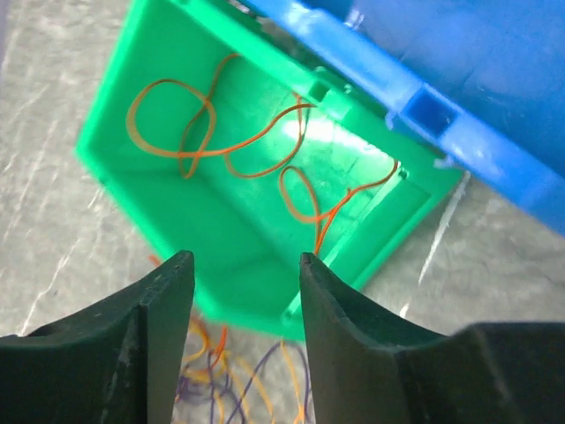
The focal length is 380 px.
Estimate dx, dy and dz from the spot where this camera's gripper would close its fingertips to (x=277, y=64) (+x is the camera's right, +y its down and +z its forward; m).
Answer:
(0.013, -0.079, 0.008)

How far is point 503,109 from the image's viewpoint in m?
0.186

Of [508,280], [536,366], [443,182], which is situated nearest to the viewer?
[536,366]

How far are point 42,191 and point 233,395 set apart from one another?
29.7cm

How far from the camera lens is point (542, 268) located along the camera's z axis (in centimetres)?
18.6

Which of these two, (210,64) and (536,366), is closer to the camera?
(536,366)

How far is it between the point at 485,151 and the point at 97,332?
9.4 centimetres

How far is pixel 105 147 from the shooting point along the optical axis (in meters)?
0.233

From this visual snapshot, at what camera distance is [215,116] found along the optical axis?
0.885 feet

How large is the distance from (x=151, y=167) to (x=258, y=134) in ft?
0.248

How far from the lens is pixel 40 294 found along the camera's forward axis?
0.416 m

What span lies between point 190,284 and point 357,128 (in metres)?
0.086

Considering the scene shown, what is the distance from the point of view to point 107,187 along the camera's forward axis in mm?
218

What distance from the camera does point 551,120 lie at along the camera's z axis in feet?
0.582

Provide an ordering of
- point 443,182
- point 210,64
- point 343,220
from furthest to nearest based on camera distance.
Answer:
point 210,64
point 343,220
point 443,182

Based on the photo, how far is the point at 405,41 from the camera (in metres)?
0.205

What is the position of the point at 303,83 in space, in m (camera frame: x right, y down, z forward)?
(0.008, -0.051, 0.152)

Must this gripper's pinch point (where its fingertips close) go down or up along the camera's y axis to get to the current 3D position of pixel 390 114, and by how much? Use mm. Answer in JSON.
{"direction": "up", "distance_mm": 46}

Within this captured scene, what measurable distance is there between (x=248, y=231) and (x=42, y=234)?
0.284 meters

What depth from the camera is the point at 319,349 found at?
0.099 metres

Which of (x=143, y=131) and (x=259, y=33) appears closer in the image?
(x=259, y=33)

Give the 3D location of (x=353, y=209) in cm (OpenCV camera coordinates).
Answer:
(4.1, -0.1, 22.5)

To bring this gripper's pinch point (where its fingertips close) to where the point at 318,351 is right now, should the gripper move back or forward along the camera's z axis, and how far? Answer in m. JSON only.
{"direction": "back", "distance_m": 0.048}

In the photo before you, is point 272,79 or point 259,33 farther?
point 272,79

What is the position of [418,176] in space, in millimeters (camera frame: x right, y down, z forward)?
(58, -15, 166)

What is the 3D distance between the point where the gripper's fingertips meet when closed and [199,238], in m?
0.078

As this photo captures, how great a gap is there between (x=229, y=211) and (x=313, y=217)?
0.061 m
